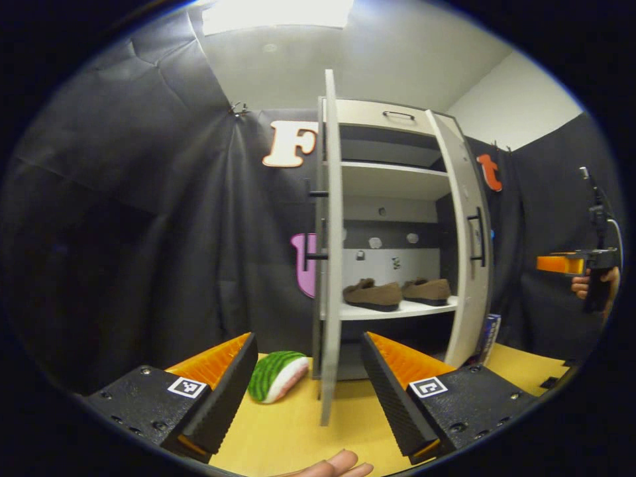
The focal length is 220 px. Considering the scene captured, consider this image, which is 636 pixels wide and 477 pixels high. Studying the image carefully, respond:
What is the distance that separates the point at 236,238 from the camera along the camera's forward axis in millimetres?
814

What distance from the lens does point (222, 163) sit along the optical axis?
792mm

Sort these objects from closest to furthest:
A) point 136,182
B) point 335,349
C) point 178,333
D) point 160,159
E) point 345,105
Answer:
point 335,349, point 136,182, point 160,159, point 178,333, point 345,105

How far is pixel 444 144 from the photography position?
0.397 m

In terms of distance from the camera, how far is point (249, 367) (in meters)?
0.112

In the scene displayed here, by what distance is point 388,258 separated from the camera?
78.5 cm

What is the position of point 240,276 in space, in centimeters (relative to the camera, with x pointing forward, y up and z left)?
(79.8, -17.4, 31.3)

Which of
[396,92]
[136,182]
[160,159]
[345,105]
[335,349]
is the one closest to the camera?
[335,349]

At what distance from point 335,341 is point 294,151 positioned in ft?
2.900

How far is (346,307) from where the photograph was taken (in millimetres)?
576

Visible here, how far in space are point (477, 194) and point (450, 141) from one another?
0.192 metres

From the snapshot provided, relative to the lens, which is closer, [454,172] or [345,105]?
[454,172]

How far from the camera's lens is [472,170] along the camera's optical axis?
0.498m

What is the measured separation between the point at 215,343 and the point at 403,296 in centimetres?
71.1

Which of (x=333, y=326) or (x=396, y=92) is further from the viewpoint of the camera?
(x=396, y=92)

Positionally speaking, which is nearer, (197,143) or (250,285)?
(197,143)

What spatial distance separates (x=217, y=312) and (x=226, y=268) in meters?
0.198

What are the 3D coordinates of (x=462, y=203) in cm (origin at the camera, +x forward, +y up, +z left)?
(38.4, 8.8, -32.2)

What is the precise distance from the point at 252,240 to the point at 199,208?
0.269m

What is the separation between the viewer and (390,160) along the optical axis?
79.9 cm

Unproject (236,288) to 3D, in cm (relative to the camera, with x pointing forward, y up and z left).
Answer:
(76.8, -22.4, 31.8)

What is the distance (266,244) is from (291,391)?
24.84 inches

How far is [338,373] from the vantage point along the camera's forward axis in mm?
449
